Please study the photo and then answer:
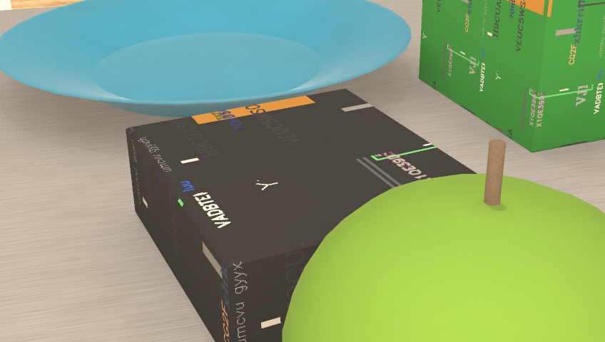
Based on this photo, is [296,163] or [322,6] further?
[322,6]

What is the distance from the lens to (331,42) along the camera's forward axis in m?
0.394

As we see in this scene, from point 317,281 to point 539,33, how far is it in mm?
178

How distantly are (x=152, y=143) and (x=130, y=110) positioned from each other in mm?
105

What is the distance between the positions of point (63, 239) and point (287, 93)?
96 mm

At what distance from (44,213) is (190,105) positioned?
0.224 ft

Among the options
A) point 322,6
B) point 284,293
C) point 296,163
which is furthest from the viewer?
point 322,6

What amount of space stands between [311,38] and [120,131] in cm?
12.5

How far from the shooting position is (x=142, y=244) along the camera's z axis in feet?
0.790

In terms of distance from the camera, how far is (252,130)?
0.241m

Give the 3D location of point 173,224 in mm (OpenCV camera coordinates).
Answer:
(-33, 14, 213)

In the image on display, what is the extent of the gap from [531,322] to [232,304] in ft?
0.272

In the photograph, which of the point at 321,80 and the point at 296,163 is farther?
the point at 321,80

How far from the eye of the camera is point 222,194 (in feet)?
0.671

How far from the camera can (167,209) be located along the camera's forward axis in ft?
0.708

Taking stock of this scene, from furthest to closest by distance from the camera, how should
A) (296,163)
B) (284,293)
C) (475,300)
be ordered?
1. (296,163)
2. (284,293)
3. (475,300)

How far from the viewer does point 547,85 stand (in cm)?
28.4

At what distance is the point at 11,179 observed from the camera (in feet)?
0.923

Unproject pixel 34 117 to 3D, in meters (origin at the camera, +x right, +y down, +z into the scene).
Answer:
(-0.108, -0.021, 0.332)

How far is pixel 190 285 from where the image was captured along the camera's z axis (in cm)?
20.9

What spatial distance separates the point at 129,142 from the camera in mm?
244

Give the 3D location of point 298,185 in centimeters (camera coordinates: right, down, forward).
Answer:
(-0.1, 0.4, 20.8)
